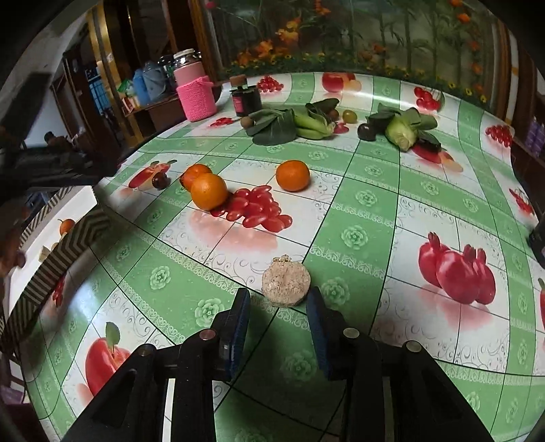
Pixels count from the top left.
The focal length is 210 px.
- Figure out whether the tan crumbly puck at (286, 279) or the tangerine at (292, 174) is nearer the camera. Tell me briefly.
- Going with the tan crumbly puck.
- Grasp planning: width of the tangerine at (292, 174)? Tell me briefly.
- 1.2 in or so.
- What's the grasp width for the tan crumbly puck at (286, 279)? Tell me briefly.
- 1.1 in or so.
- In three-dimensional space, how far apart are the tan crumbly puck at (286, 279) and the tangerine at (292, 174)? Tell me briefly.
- About 4.0 in.
